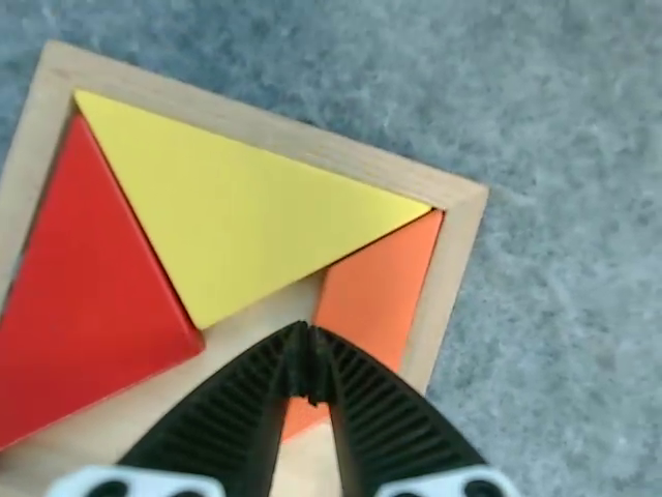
What's the depth to the tray @ (460,222)? Use m. Roughly is fine. Format: JSON

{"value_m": 0.11}

Depth to the red triangle @ (84,281), please. Use m. Roughly is fine. Format: JSON

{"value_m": 0.11}

How far does the yellow triangle @ (239,212) lie from the point of view of this shot? Use m. Roughly is fine. Format: JSON

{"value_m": 0.11}

Can you measure the yellow triangle @ (239,212) to the point at (487,147)? Use m. Roughly is fine. Format: JSON

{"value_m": 0.07}

Distance, the tray @ (460,222) to the point at (547,54)? Use m. Roughly is fine. Format: JSON

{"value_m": 0.05}

Which is more close to camera, the point at (487,147) or the point at (392,417)? Format: JSON

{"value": "point at (392,417)"}

